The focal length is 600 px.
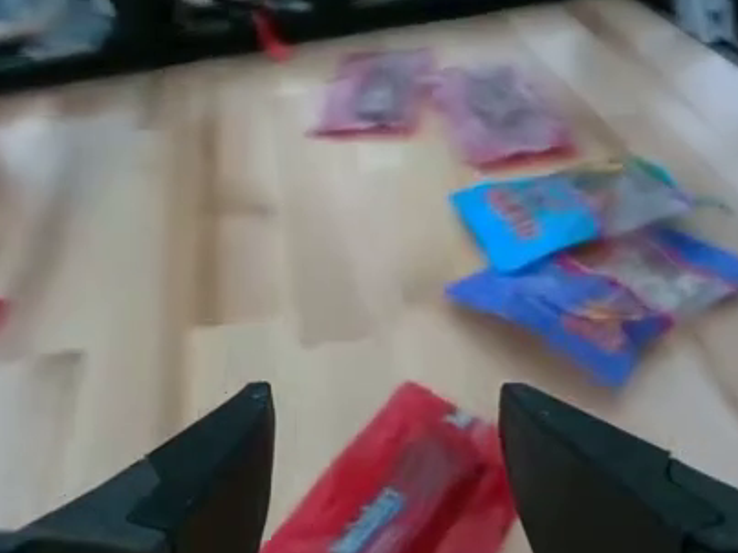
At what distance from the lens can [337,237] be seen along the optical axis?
0.899 ft

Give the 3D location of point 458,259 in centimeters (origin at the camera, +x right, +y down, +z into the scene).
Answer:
(3.8, -0.7, 25.6)

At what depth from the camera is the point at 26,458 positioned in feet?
0.642

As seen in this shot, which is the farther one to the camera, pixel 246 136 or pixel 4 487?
pixel 246 136

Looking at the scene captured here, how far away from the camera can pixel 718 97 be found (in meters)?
0.337

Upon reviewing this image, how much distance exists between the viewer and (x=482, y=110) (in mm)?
344

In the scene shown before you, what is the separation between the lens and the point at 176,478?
67 millimetres

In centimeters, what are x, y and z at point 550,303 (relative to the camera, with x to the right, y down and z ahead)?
(6.5, 1.0, 21.7)

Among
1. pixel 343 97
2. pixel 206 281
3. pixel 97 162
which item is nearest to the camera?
pixel 206 281

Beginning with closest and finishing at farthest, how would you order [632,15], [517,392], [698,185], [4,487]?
[517,392]
[4,487]
[698,185]
[632,15]

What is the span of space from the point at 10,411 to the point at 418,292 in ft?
0.537

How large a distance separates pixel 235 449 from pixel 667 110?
1.086 ft

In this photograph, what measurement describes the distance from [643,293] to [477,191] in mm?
92

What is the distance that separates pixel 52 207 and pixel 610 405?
11.31 inches

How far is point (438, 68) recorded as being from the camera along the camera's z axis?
39.4 centimetres

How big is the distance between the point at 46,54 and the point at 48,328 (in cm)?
28.7

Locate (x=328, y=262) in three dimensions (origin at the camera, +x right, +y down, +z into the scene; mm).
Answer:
(-18, -6, 261)

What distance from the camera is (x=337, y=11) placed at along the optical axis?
0.446 meters

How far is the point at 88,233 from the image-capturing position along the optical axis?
0.959 feet

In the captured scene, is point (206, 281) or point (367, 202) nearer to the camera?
point (206, 281)

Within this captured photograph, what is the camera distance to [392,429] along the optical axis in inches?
7.46

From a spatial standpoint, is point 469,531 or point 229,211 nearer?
point 469,531

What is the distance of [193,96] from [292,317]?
0.230 metres
